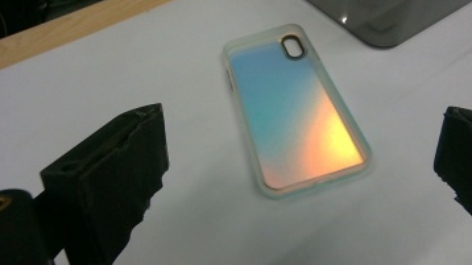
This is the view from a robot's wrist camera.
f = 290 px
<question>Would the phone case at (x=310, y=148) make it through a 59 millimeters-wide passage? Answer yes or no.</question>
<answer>no</answer>
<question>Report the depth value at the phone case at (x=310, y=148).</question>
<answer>Estimated at 197 millimeters.</answer>
